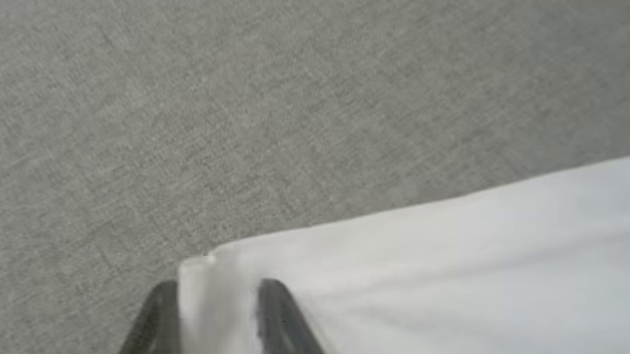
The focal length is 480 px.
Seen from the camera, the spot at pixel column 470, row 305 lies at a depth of 0.106 metres.
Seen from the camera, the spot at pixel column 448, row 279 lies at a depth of 0.108 metres.
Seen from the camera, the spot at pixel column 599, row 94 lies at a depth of 0.135 metres.
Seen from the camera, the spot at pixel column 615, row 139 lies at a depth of 0.130 metres.
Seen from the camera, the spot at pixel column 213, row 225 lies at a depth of 0.107 metres.
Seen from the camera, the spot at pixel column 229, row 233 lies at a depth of 0.106 metres.
